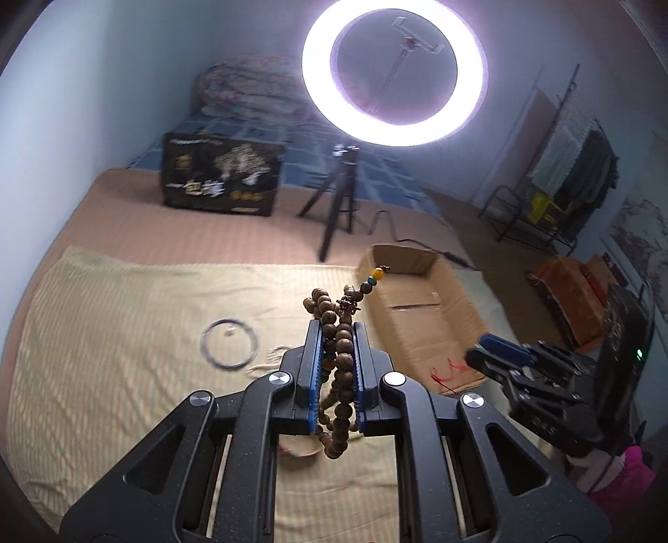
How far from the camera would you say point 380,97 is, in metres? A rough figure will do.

approximately 0.33 m

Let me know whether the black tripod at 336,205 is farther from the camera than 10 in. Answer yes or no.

yes

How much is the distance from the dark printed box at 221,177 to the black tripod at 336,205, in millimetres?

approximately 221 mm

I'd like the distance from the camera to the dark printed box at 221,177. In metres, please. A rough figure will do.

approximately 0.42 m

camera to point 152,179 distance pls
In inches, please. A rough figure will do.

approximately 18 in

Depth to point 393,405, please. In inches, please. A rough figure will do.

approximately 3 in

